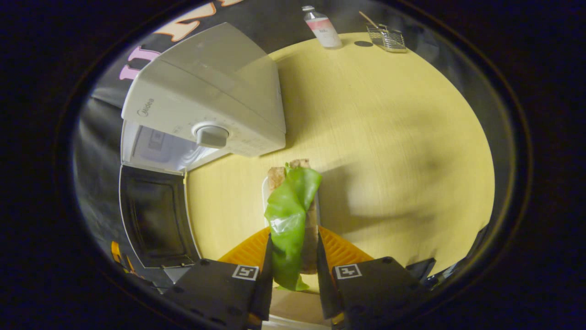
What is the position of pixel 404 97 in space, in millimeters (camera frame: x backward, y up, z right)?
(-172, 147, 201)

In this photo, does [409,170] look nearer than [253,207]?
Yes

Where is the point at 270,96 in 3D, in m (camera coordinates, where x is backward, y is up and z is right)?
(-0.217, 0.138, -0.038)

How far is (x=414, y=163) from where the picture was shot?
0.162 meters

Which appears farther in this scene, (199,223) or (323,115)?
(199,223)

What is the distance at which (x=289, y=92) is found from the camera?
279mm

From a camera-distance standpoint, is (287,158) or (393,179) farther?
(287,158)

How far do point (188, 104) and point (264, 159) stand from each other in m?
0.188

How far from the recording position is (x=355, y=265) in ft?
0.206

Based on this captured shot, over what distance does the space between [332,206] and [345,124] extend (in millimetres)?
149

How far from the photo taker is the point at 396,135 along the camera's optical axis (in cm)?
17.9

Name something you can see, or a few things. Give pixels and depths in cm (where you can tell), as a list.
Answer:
- small white tray (265,192)
- food (290,215): 10.3 cm
- small bottle (320,27)
- wire basket (387,39)
- yellow table (389,137): 18.5 cm

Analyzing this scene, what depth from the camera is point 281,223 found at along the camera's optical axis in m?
0.104

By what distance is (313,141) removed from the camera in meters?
0.238

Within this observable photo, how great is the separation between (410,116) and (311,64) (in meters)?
0.264

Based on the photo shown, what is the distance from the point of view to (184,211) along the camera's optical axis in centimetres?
36.5

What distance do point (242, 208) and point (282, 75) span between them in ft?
1.212

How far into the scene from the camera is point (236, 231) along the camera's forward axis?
0.278 meters
